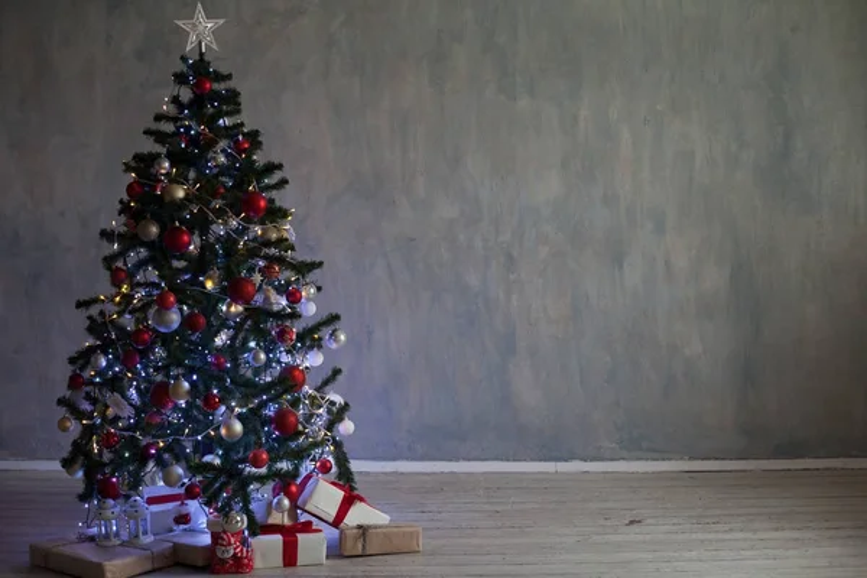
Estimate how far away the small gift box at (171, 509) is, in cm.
345.1
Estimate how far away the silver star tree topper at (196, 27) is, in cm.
348.1
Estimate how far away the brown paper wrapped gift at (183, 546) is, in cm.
320.3
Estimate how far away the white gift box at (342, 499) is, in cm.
338.9
